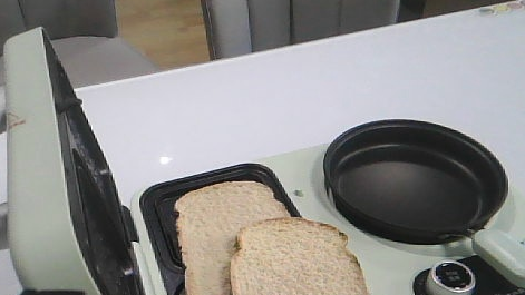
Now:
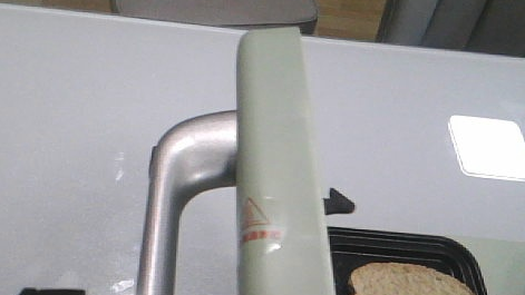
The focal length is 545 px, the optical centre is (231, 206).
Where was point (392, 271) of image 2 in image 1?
[205, 192]
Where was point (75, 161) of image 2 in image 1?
out of view
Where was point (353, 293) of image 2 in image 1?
[178, 214]
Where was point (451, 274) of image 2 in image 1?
[255, 184]
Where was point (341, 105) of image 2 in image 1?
[165, 114]
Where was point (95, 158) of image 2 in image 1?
out of view
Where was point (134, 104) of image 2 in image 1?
out of view
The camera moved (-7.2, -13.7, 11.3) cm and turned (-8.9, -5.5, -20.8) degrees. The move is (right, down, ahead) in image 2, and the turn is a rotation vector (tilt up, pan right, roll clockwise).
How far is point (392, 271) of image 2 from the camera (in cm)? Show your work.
Same point in image 1: (205, 192)
Lens distortion: small
With the camera's turn undone = (205, 192) rotated by (8.9, 5.5, 20.8) degrees = (279, 109)
Disparity in y = 109 - 271 = -162 px
Pixels from centre = 109 - 206 = -97 px
Depth = (focal length × move down - pixels from centre × move ahead) / disparity = (545 × (-13.7) - (-97) × 11.3) / (-162) = (-7466.5 - (-1096.1)) / (-162) = -6370.4 / (-162) = 39.3 cm
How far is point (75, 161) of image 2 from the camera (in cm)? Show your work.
Same point in image 1: out of view, so can't triangulate
Depth by eye ≈ 51.0 cm
